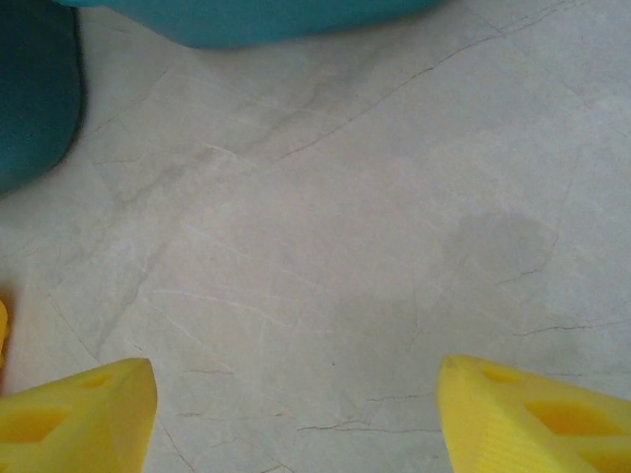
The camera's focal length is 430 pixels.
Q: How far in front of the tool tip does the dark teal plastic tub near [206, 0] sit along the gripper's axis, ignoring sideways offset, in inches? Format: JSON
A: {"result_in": 2.5}
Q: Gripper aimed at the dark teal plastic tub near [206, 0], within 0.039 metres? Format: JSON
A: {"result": false}
